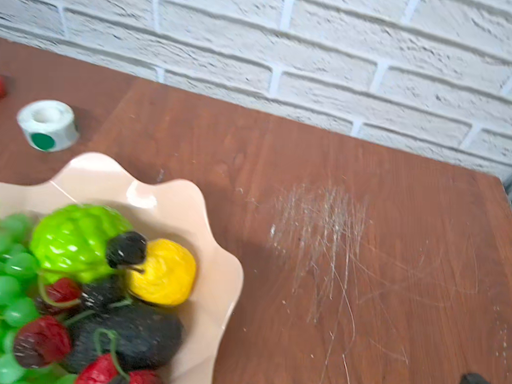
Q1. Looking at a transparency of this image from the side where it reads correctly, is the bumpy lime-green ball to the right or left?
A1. left

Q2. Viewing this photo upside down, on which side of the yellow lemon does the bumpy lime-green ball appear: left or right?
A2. right

